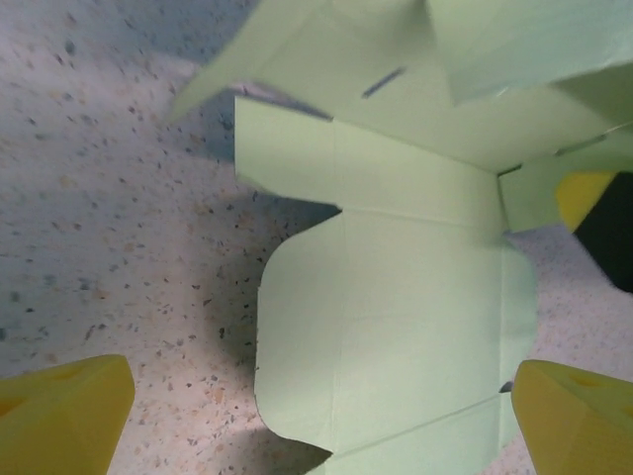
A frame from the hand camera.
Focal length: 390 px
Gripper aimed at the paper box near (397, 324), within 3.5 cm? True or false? false
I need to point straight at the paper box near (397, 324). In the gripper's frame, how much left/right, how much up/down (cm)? 3.6 cm right; 4.8 cm down
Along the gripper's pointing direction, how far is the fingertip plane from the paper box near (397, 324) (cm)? 7.8 cm
